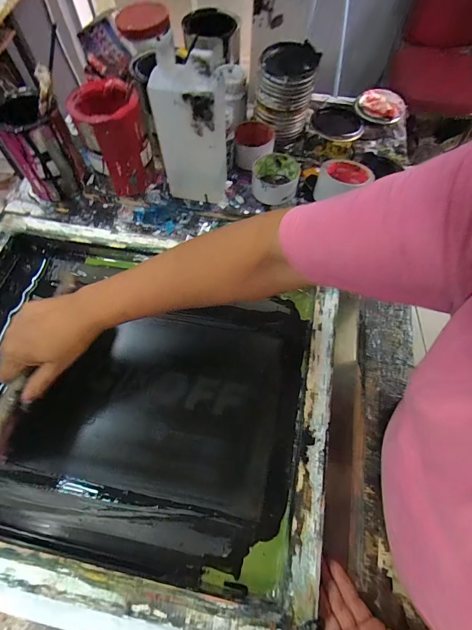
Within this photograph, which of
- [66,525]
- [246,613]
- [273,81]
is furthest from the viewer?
[273,81]

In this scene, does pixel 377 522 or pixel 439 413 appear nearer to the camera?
pixel 439 413

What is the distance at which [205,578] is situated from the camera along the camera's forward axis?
1.168ft

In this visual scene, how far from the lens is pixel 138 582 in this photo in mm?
327

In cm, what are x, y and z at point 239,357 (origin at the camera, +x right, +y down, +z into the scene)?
(0.4, 6.1, 46.6)

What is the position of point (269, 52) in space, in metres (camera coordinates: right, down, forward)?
(0.059, -0.468, 0.577)

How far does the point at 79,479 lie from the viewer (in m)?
0.401

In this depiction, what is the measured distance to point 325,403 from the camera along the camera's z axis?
40.5 cm

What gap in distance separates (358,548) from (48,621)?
352 millimetres

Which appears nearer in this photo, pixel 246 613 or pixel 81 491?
pixel 246 613

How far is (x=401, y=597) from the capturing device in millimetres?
362

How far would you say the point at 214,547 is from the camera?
0.369 meters

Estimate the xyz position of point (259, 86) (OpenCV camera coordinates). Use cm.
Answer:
(4.0, -39.7, 56.2)

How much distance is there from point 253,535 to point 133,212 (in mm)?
550

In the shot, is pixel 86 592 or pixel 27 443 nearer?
pixel 86 592

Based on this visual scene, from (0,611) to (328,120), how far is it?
89.9 centimetres

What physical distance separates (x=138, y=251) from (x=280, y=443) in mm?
357

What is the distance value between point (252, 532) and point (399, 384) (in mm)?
277

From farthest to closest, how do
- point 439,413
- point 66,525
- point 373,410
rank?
point 373,410
point 66,525
point 439,413

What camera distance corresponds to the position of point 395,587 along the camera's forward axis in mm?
369

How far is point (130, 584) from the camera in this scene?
1.070 ft

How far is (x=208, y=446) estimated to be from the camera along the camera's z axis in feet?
1.350

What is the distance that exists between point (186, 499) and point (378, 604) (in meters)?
0.237
